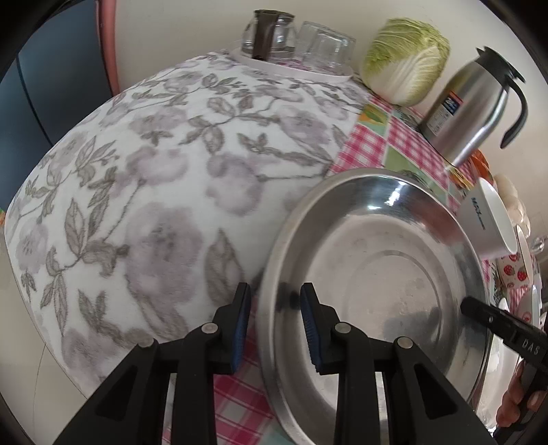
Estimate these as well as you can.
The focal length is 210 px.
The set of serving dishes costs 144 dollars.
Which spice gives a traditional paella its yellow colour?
Saffron
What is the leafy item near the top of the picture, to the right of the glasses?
It is a pale green cabbage.
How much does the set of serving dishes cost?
144 dollars
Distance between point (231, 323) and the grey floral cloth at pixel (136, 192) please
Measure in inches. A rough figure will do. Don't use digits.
Five inches.
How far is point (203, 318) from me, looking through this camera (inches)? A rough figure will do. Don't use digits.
Five inches.
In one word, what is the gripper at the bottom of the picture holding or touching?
Dish
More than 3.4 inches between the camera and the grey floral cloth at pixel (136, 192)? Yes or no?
Yes.
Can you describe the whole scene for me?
A table with a grey and white floral cover fills much of the view, with a large shiny metal dish on the right near the black gripper fingers. Behind it are a leafy vegetable, a steel flask with a black handle, some glasses and white cups. Part of the table is also covered by a pink checked cloth, and a person's hand shows at the right edge.
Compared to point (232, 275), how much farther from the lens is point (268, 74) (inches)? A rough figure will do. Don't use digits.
Five inches.
